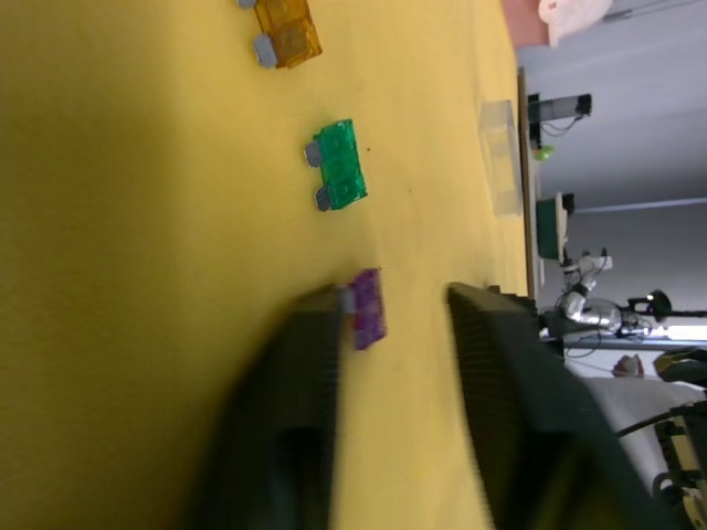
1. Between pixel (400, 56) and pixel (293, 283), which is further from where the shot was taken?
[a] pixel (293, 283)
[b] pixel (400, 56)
b
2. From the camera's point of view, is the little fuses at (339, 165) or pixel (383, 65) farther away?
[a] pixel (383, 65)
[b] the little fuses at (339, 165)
a
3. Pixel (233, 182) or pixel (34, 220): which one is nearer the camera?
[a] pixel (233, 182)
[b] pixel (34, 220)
b
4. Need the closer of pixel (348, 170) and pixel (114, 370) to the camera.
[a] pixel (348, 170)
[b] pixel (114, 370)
b
